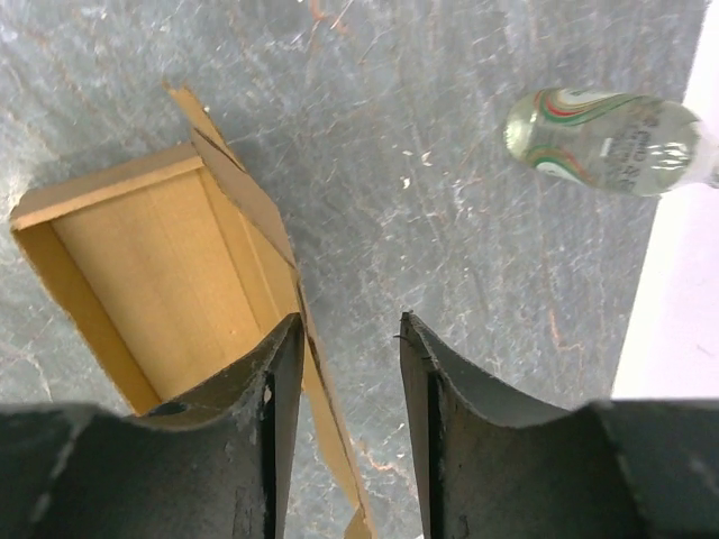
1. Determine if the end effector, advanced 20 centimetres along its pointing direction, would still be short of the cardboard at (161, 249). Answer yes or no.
No
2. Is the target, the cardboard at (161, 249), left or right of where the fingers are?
Left
